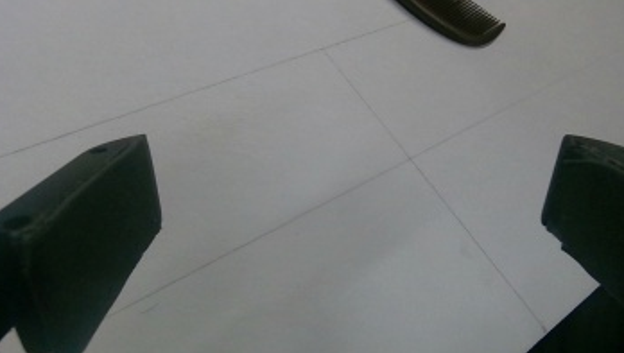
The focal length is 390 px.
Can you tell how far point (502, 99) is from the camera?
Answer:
9.8 in
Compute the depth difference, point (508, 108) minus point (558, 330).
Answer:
2.7 in
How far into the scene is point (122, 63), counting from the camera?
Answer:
8.7 in
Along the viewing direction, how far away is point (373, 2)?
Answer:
11.0 in
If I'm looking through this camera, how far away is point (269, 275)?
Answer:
6.9 in
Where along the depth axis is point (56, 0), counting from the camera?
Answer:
9.4 in
